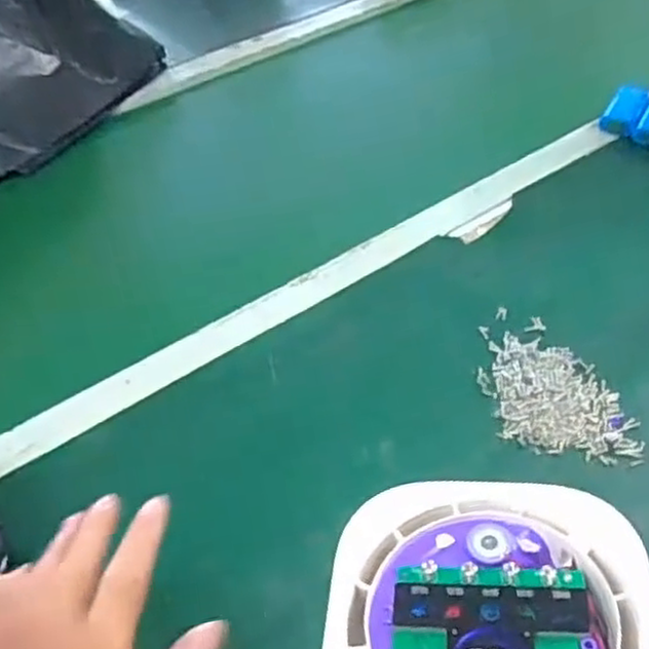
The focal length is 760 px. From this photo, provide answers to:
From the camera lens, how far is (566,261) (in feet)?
2.135

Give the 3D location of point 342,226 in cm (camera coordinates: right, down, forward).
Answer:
(3.5, -16.6, 136.0)

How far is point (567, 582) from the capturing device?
311 millimetres

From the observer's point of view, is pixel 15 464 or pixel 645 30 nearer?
pixel 15 464

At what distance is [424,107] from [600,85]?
292 mm

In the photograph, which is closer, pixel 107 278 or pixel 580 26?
pixel 107 278

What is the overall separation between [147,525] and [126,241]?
87.4 centimetres

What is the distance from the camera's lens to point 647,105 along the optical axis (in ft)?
2.563

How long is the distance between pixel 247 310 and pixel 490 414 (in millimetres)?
220

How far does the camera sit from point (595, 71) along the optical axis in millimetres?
1284

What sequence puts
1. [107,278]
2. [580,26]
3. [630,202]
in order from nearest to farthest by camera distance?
1. [630,202]
2. [107,278]
3. [580,26]

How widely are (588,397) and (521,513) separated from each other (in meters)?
0.192

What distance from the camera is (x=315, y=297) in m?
0.623

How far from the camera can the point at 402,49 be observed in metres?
1.268

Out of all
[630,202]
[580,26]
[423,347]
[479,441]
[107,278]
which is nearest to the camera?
[479,441]

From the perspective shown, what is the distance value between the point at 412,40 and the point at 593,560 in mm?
1087

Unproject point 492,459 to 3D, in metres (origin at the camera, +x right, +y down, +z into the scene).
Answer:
(0.111, 0.089, 0.484)

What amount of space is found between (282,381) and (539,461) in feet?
0.630

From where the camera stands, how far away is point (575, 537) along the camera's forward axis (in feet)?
1.094

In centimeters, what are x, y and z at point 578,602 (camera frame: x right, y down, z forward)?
(10.9, 11.8, 30.2)

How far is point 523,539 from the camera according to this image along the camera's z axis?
1.099ft

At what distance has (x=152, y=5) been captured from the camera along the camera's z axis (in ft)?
4.288
